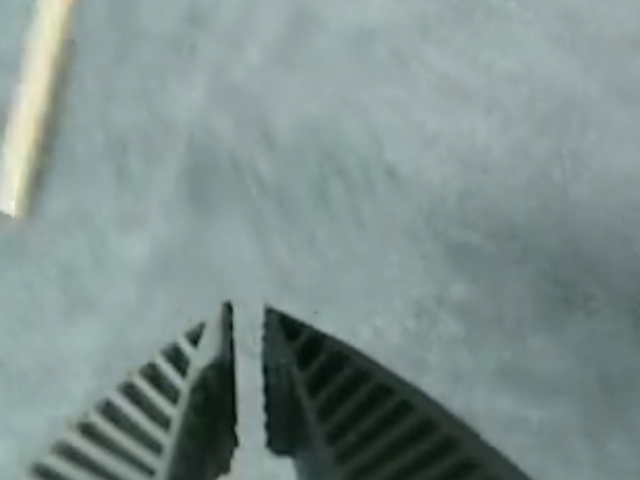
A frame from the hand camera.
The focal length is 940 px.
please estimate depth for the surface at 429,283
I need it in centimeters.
23.1 centimeters
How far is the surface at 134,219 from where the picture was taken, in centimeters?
24.4 centimeters
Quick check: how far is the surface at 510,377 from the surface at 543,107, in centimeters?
6.7 centimeters
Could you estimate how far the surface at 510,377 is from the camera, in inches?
8.9 inches
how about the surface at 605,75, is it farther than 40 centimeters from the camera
no
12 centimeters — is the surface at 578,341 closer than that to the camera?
no
